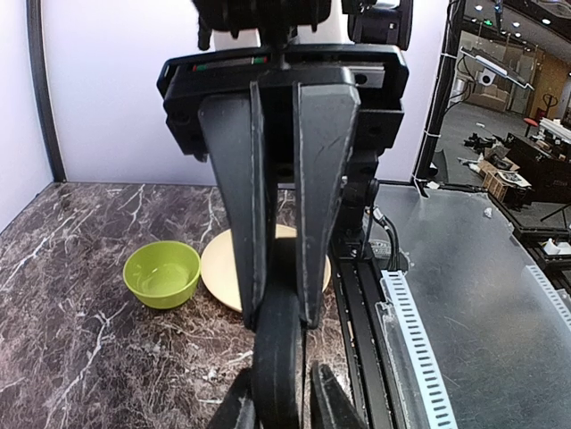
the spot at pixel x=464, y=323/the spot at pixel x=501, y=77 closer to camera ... spot at pixel x=464, y=323
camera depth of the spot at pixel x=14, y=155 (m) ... 0.55
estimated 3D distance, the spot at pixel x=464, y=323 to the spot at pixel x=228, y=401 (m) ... 0.46
